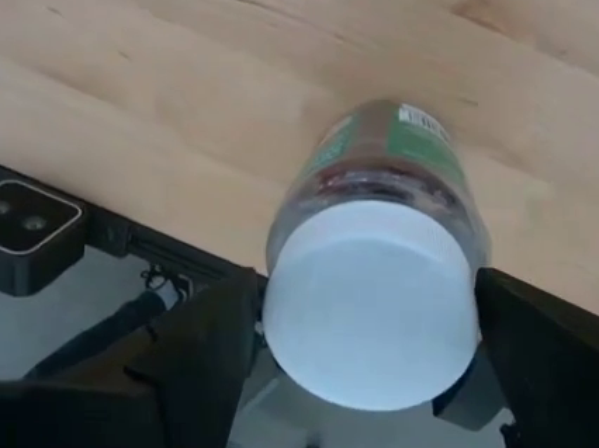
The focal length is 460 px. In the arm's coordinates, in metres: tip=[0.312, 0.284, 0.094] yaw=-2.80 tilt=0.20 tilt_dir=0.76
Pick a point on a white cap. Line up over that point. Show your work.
White cap: pixel (370, 318)
Spot straight below the gripper: (372, 284)
Gap right in the image ≈ 0.001 m
Gap up in the image ≈ 0.003 m
Image right, in the arm's axes = (cos(yaw), sin(yaw)) = (cos(-2.80), sin(-2.80)) = (-0.942, -0.335)
Image up, in the arm's axes = (-sin(yaw), cos(yaw)) = (0.335, -0.942)
Move = gap right × image right + gap up × image up = 0.001 × (-0.942, -0.335) + 0.003 × (0.335, -0.942) = (0.000, -0.003) m
New position = tip + move = (0.312, 0.284) + (0.000, -0.003) = (0.312, 0.281) m
Length of the move = √(0.000² + (-0.003)²) = 0.003 m
Lined up to begin with (within 0.02 m)? 0.003 < 0.02, so yes
